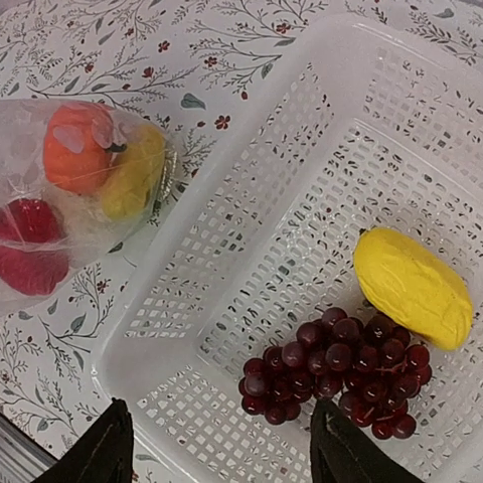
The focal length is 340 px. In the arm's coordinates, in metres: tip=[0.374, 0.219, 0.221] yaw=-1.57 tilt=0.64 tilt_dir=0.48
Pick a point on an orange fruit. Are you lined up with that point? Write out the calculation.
Orange fruit: at (76, 156)
Where the gripper would land if lowered vertically: (295, 323)
Error right in the image ~ -0.136 m
Error up in the image ~ 0.131 m
Image right, in the arm's axes = (cos(yaw), sin(yaw)) = (cos(-1.57), sin(-1.57)) = (0.001, -1.000)
Image up, in the arm's axes = (-sin(yaw), cos(yaw)) = (1.000, 0.001)
Move = error right * image right + error up * image up = -0.136 * (0.001, -1.000) + 0.131 * (1.000, 0.001) = (0.131, 0.136) m
Goal = tip + move = (0.374, 0.219) + (0.131, 0.136) = (0.505, 0.355) m
Distance to move = sqrt(0.131**2 + 0.136**2) = 0.189 m
Lined up (within 0.02 m)? 0.189 >= 0.02, so no
